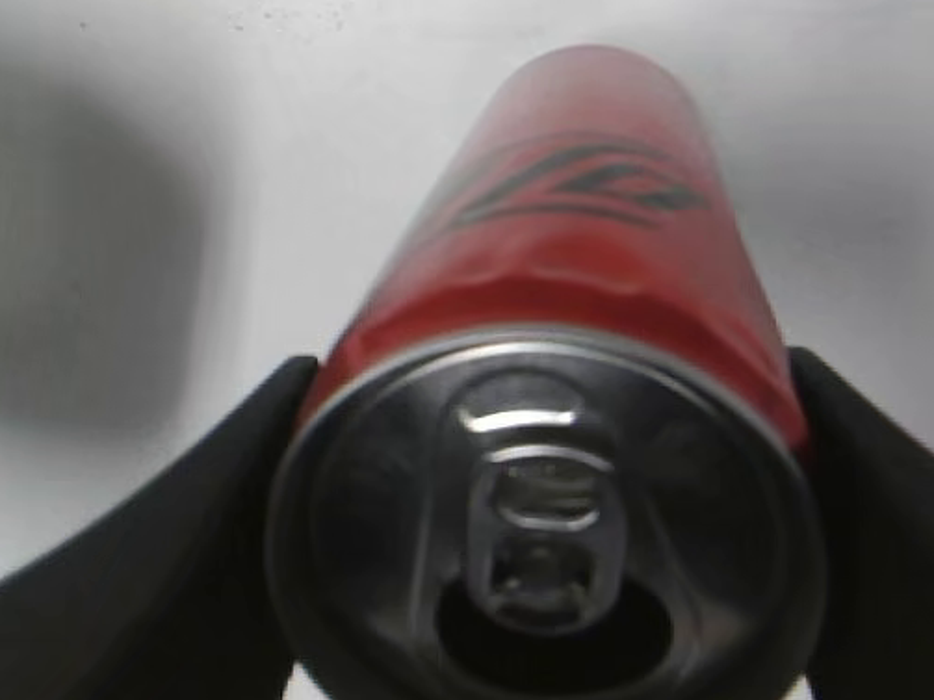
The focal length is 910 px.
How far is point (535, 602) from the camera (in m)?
0.089
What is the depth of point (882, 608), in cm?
8.4
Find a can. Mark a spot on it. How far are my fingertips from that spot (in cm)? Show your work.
Where the fingertips would meet: pixel (550, 426), depth ~ 12.1 cm
Can: pixel (541, 502), depth ~ 8.5 cm
Forward = object depth - fingertip depth = 8.5 - 12.1 = -3.6 cm
Right of the fingertips ~ 0.0 cm
Down from the fingertips ~ -0.1 cm
Straight-line distance = sqrt(forward**2 + right**2 + down**2) = sqrt((-3.6)**2 + 0.0**2 + (-0.1)**2) = 3.6 cm
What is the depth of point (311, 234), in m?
0.275
